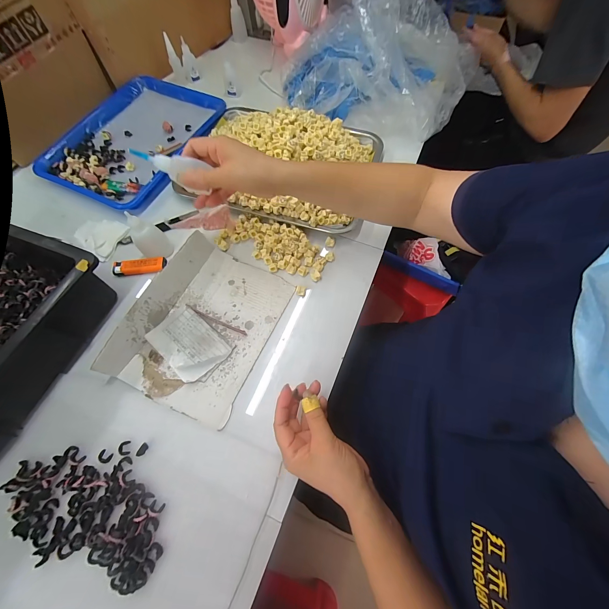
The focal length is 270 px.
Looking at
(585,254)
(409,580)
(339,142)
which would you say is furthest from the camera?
(339,142)

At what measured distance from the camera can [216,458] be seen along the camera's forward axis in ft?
1.08

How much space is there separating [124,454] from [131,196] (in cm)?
43.2

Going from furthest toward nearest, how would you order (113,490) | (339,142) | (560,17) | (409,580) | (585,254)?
(560,17)
(339,142)
(113,490)
(409,580)
(585,254)

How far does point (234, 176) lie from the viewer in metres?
0.31

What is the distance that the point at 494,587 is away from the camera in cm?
16.7

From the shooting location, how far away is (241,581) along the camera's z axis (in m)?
0.28

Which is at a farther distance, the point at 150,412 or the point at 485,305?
the point at 150,412

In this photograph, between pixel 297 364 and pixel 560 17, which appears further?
pixel 560 17

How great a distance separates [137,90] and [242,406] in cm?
74.2

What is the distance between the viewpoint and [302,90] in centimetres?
55.4

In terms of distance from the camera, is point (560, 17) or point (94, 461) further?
point (560, 17)

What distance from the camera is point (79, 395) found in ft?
1.19

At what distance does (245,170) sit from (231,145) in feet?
0.12

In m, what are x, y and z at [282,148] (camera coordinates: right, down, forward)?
(-0.036, -0.249, 0.430)

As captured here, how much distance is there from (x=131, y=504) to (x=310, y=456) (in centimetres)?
22.1

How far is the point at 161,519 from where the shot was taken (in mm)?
304

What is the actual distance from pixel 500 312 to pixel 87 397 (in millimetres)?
494

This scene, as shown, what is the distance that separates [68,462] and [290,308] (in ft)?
1.09

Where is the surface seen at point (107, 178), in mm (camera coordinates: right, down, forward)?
(-376, -240, 513)

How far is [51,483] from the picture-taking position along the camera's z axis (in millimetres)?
318

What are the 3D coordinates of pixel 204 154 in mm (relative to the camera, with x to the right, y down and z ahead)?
(-121, -182, 326)

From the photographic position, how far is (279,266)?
434 millimetres
